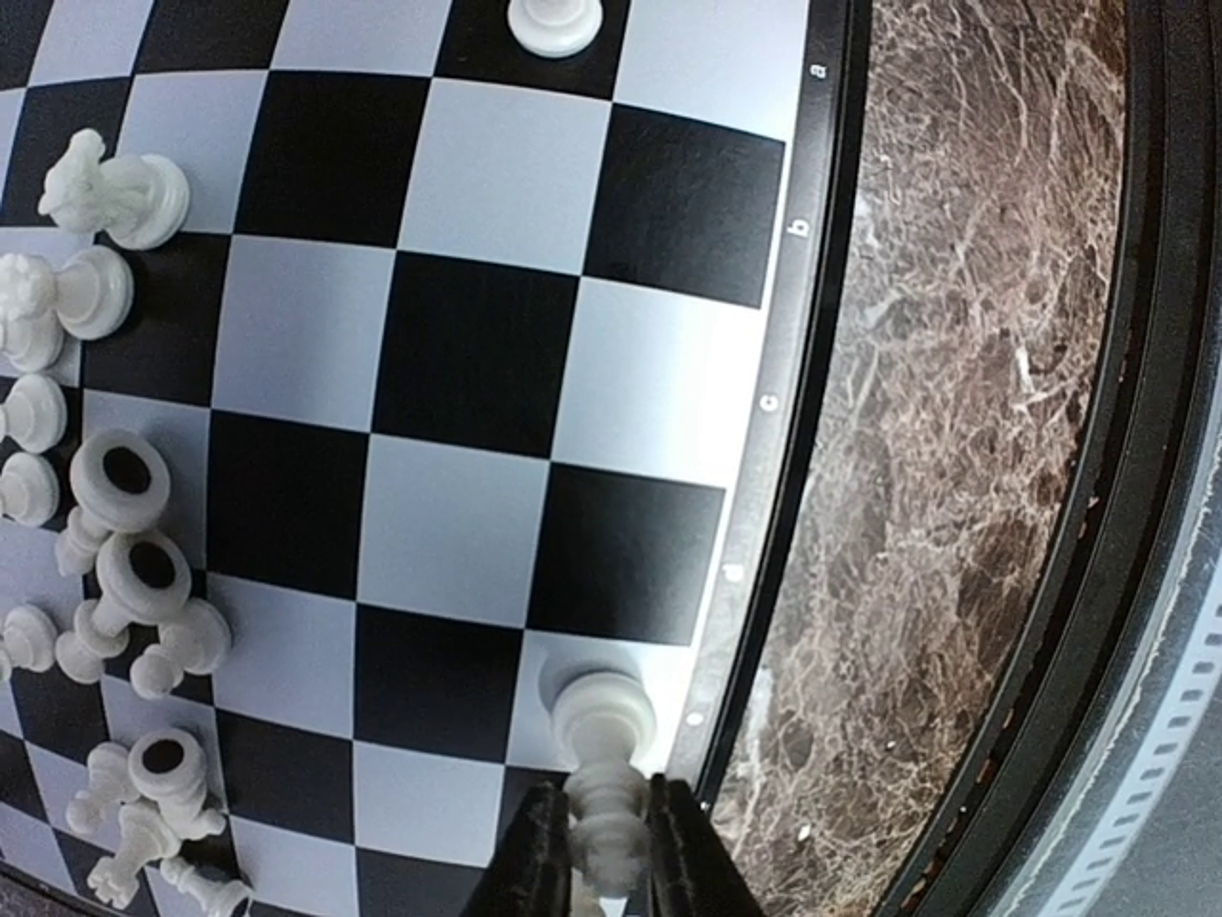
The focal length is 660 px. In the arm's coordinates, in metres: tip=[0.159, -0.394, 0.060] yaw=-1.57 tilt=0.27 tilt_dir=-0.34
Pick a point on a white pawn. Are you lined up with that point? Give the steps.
White pawn: at (197, 640)
Spot straight below the gripper: (595, 715)
Offset right in the image ~ -0.075 m
Offset up in the image ~ 0.020 m
Image right, in the arm's axes = (cos(yaw), sin(yaw)) = (cos(-1.57), sin(-1.57)) = (0.001, -1.000)
Image up, in the arm's axes = (-sin(yaw), cos(yaw)) = (1.000, 0.001)
Move = offset right * image right + offset up * image up = -0.075 * (0.001, -1.000) + 0.020 * (1.000, 0.001) = (0.020, 0.075) m
New position = tip + move = (0.159, -0.394) + (0.020, 0.075) = (0.179, -0.319) m
Distance to move = sqrt(0.020**2 + 0.075**2) = 0.078 m
Lined up (within 0.02 m)? 0.078 >= 0.02, so no
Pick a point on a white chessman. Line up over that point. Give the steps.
White chessman: at (111, 788)
Spot straight below the gripper: (595, 715)
Offset right in the image ~ -0.112 m
Offset up in the image ~ -0.020 m
Image right, in the arm's axes = (cos(yaw), sin(yaw)) = (cos(-1.57), sin(-1.57)) = (0.001, -1.000)
Image up, in the arm's axes = (-sin(yaw), cos(yaw)) = (1.000, 0.001)
Move = offset right * image right + offset up * image up = -0.112 * (0.001, -1.000) + (-0.020) * (1.000, 0.001) = (-0.020, 0.112) m
New position = tip + move = (0.159, -0.394) + (-0.020, 0.112) = (0.139, -0.282) m
Distance to move = sqrt((-0.020)**2 + 0.112**2) = 0.114 m
Lined up before the move (within 0.02 m)? 0.114 >= 0.02, so no
